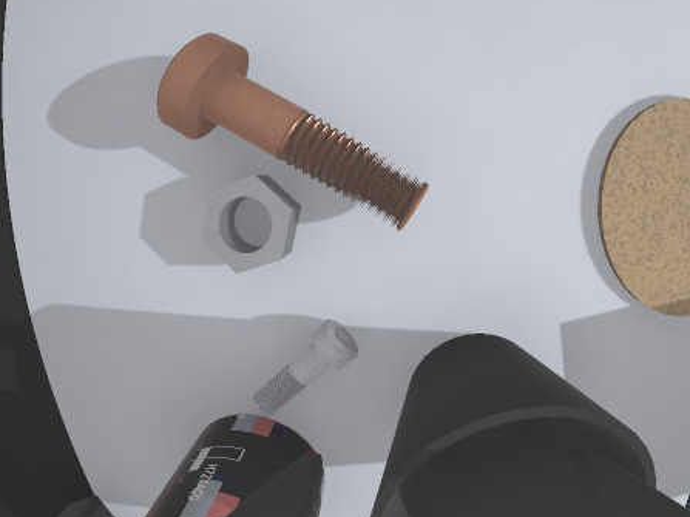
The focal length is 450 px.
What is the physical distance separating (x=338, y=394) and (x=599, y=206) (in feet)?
0.444

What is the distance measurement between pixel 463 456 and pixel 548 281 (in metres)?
0.085

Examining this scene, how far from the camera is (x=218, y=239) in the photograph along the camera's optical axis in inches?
6.45

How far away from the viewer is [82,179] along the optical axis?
184 millimetres

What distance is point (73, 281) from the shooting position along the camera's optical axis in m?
0.194

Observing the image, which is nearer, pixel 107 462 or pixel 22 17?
pixel 22 17

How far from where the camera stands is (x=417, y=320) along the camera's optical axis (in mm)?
179

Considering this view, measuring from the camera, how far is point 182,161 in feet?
0.582

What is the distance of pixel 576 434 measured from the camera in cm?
13.8

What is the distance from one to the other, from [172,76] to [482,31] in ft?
0.375

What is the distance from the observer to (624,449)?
0.102 metres

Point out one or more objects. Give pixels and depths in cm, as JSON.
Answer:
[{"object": "cup", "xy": [493, 485], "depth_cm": 16.1}, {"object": "nut", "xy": [226, 229], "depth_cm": 17.0}, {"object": "bolt", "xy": [307, 366], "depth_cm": 17.1}, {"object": "coaster", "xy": [681, 207], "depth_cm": 15.3}]

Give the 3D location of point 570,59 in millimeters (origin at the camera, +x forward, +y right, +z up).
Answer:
(152, 87, 82)

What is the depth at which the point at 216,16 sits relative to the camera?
0.165m

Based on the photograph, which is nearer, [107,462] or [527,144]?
[527,144]

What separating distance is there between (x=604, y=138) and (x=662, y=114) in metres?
0.030

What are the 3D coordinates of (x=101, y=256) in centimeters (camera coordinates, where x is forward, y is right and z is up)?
(19.0, -11.4, 0.3)
